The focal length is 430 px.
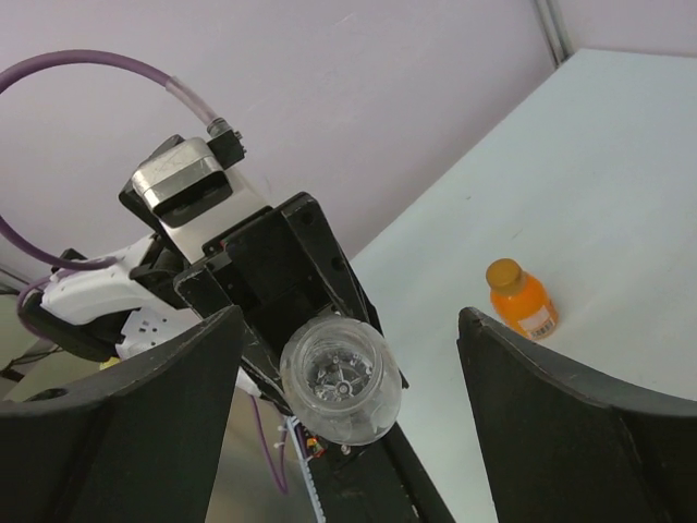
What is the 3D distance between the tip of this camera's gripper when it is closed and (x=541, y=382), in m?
0.078

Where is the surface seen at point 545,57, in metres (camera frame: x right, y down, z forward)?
(0.387, -0.418, 0.852)

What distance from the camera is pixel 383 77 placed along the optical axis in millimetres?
762

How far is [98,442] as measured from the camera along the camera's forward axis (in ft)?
0.210

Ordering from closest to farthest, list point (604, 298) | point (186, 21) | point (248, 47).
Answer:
point (604, 298)
point (186, 21)
point (248, 47)

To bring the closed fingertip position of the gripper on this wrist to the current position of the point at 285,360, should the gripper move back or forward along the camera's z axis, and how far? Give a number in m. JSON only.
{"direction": "forward", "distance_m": 0.076}

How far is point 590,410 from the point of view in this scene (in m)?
0.064

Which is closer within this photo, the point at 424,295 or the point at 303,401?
the point at 303,401

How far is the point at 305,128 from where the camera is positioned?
0.758 m

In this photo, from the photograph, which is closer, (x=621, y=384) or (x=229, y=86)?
(x=621, y=384)

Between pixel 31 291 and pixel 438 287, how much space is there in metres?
0.549

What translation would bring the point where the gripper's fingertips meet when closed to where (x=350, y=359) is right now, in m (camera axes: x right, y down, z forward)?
(-0.001, 0.034, 0.080)

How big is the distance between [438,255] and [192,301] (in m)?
0.538

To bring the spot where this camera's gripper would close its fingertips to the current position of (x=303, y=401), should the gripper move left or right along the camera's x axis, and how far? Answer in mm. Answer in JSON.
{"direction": "left", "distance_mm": 24}

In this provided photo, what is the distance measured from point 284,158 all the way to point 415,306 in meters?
0.353

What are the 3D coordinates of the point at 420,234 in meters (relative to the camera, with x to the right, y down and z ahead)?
(0.124, -0.054, 0.783)

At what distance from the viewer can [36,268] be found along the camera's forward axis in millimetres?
697

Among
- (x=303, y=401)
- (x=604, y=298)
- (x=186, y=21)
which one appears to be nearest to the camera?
(x=303, y=401)

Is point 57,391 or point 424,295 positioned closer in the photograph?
point 57,391

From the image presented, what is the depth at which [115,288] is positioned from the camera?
42.1 centimetres

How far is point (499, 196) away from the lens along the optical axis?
72.2cm

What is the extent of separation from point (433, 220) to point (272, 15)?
429 millimetres

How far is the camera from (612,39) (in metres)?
0.751

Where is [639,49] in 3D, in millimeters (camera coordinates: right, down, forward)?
(491, -368, 721)

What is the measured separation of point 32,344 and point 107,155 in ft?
1.186

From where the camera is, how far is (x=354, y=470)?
0.573m

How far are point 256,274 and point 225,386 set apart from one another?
0.146 metres
